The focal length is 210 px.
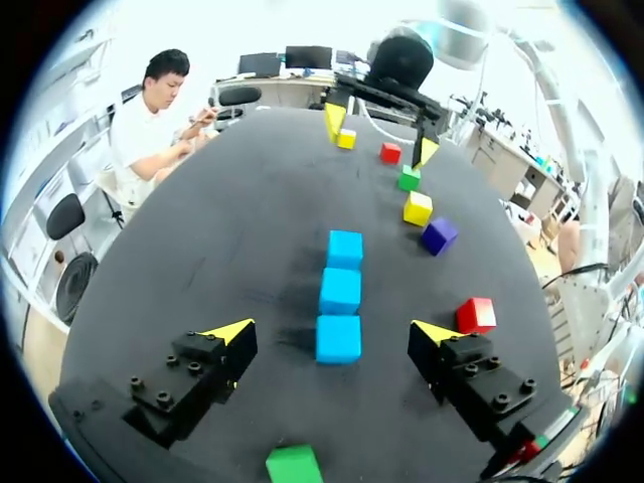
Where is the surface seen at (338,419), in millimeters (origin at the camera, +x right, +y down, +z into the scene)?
(5, 132, 122)

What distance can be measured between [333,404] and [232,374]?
96mm

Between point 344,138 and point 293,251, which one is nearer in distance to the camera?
point 293,251

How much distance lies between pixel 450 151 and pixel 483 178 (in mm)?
135

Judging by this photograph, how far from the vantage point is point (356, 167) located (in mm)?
352

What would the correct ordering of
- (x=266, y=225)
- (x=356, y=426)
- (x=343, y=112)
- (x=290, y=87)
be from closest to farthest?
(x=356, y=426) → (x=343, y=112) → (x=266, y=225) → (x=290, y=87)

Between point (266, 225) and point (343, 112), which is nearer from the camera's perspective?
point (343, 112)

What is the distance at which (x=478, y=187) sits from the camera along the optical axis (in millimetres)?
393

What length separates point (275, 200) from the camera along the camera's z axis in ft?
0.888

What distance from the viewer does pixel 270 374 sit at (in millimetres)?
139

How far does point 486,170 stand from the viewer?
1478 mm

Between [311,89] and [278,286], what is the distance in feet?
9.063

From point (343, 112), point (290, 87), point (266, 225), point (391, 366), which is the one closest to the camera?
point (391, 366)

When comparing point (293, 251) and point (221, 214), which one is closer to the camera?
point (293, 251)

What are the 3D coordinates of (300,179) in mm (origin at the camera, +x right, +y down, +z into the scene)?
(-48, -101, 308)

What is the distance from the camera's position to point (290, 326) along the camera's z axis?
0.169 metres

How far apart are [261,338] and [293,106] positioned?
9.459 ft

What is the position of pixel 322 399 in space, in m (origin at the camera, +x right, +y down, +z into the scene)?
(-0.007, 0.118, 0.131)

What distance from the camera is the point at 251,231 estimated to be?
231mm

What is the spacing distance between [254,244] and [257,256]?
0.057 feet

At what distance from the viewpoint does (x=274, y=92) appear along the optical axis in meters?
2.124

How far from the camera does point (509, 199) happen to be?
1.533m

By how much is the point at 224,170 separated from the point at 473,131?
239.4cm
